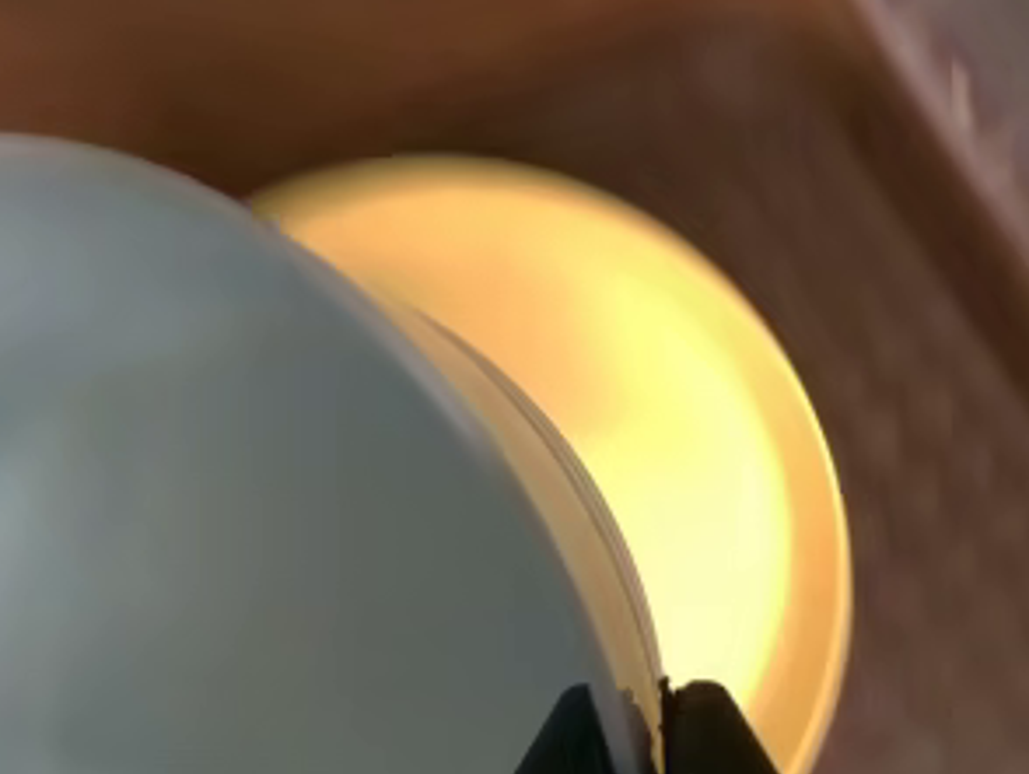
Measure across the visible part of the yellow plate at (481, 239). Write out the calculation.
True size ≈ 16.2 cm
Edge pixels: (416, 158), (846, 647)
Apparent size = √((846 − 416)² + (647 − 158)²) = 651 px
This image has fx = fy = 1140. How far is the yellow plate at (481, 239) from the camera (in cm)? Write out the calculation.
Distance = focal length × true size / apparent size = 1140 × 16.2 / 651 = 28.4 cm
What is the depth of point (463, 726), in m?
0.118
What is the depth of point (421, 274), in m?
0.283
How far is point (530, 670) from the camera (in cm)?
11.6
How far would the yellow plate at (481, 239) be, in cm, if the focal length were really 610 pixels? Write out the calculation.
Distance = focal length × true size / apparent size = 610 × 16.2 / 651 = 15.2 cm
